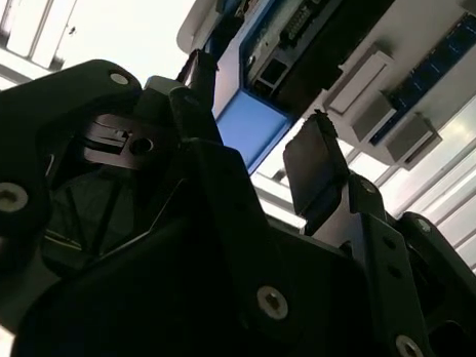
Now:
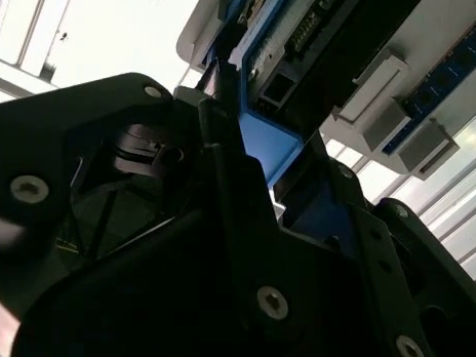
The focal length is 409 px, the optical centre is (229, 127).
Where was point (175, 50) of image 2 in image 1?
[176, 42]
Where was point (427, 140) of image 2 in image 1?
[412, 131]
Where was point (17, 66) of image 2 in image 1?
[29, 58]
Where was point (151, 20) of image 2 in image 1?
[154, 15]
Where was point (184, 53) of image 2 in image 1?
[183, 45]
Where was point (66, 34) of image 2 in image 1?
[74, 28]
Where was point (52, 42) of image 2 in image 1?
[62, 36]
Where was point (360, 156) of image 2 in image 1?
[351, 148]
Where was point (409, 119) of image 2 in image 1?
[394, 111]
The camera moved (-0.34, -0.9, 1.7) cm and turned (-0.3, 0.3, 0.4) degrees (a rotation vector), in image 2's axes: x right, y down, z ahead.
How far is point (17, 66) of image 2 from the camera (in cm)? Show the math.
In image 1: (29, 58)
Lens distortion: small
With the camera's turn undone = (29, 58) rotated by (0.3, -0.3, -0.4) degrees = (26, 57)
Shift in x = 26 - 17 = 9 px, too small to triangulate
Depth by eye ≈ 27.8 cm
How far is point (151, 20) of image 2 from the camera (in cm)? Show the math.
In image 1: (154, 15)
Lens distortion: small
With the camera's turn undone = (154, 15) rotated by (0.3, -0.3, -0.4) degrees = (151, 13)
Shift in y = 13 - 20 = -7 px, too small to triangulate
Depth by eye ≈ 26.1 cm
